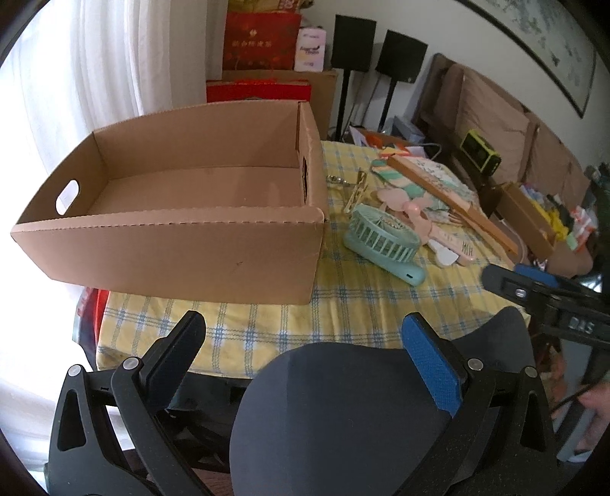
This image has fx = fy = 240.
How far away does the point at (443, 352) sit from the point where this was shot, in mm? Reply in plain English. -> Along the camera's viewing axis, the point at (443, 352) is 70 mm out.
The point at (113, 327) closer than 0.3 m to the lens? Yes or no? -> yes
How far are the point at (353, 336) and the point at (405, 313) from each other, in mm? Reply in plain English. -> The distance from the point at (353, 336) to the point at (405, 313) is 65 mm.
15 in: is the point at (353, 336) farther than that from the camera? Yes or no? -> no
